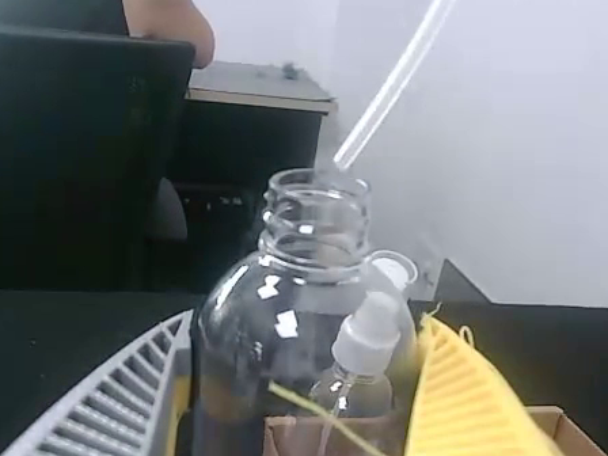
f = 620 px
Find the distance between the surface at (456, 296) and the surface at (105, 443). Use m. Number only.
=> 1.506
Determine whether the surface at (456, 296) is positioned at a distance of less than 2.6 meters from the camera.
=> yep
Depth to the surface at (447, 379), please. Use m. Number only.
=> 0.112
